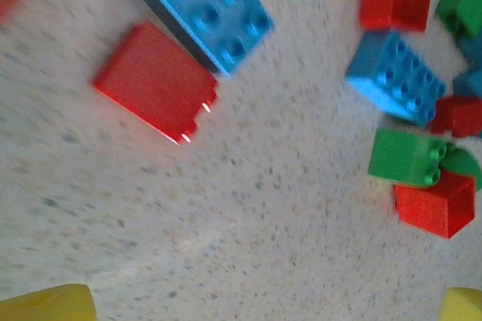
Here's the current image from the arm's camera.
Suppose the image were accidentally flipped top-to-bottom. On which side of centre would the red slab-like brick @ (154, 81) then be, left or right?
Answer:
Left
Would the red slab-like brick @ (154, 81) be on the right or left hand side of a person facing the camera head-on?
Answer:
Right
